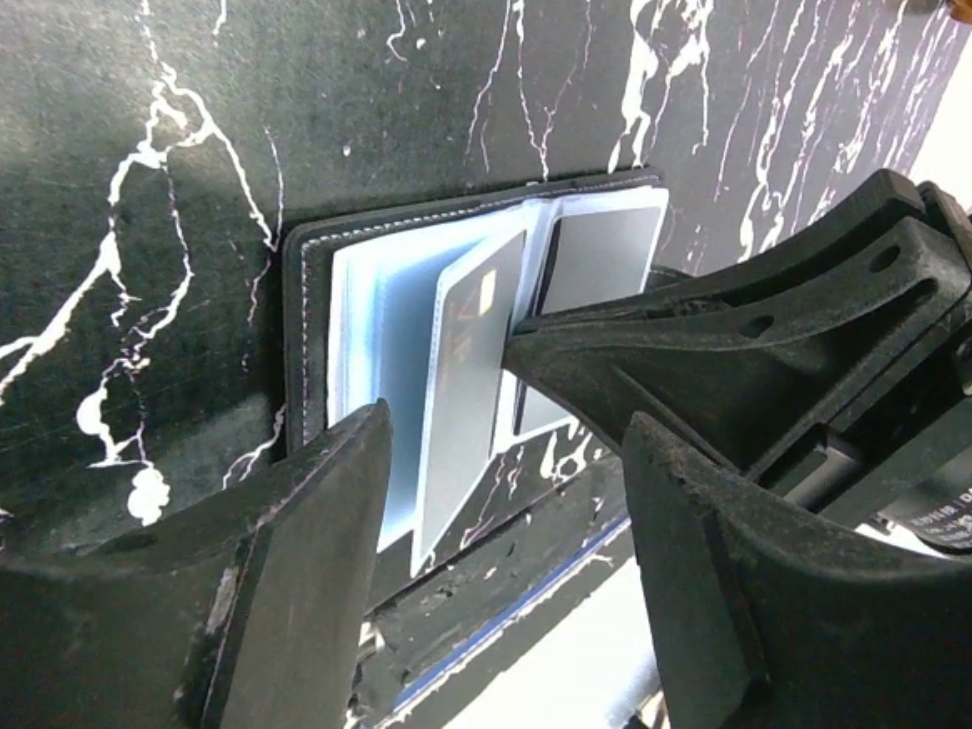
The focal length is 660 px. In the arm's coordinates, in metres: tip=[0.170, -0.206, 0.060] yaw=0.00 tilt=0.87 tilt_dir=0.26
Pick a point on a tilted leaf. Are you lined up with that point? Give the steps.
Tilted leaf: at (465, 379)
Going straight down, the gripper lands at: (405, 352)
Gap right in the image ≈ 0.017 m
Gap up in the image ≈ -0.018 m
Image right, in the arm's axes = (cos(yaw), sin(yaw)) = (cos(0.00), sin(0.00)) = (1.000, 0.000)
Image up, in the arm's axes = (-sin(yaw), cos(yaw)) = (0.000, 1.000)
Move = gap right × image right + gap up × image up = 0.017 × (1.000, 0.000) + (-0.018) × (0.000, 1.000) = (0.017, -0.018) m
Target = tip + move = (0.170, -0.206) + (0.017, -0.018) = (0.187, -0.224) m
Length of the move = √(0.017² + (-0.018)²) = 0.025 m
Lined up (within 0.02 m)? 0.025 ≥ 0.02, so no
